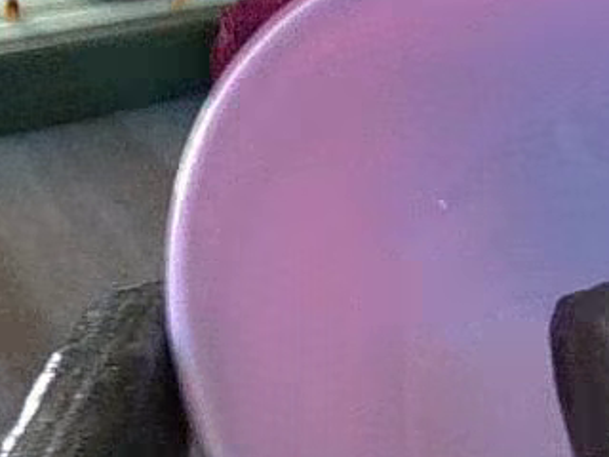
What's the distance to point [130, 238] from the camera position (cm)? 18.5
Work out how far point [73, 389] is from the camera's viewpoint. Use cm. 7.2
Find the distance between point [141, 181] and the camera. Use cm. 20.0
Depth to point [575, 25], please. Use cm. 14.1
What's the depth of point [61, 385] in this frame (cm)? 7.3
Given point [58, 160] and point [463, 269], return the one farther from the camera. point [58, 160]
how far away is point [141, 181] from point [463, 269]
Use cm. 9.2
